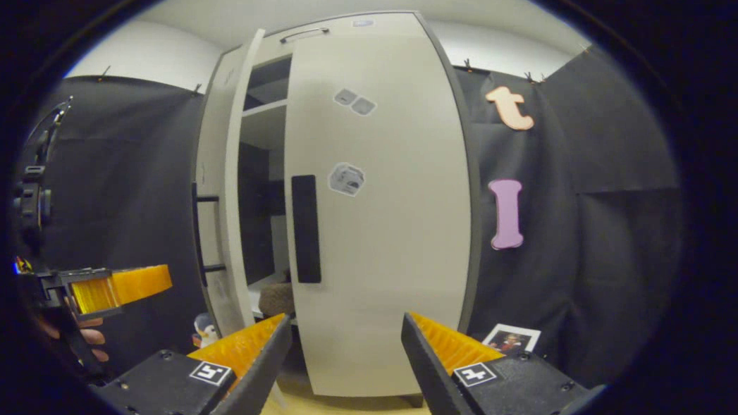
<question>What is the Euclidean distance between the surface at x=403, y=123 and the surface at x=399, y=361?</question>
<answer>0.378 m</answer>
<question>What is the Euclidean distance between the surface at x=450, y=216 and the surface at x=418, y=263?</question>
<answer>0.075 m</answer>
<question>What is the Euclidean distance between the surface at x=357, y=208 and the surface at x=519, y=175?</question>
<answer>0.739 m</answer>
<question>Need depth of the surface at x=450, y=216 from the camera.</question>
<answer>0.258 m</answer>
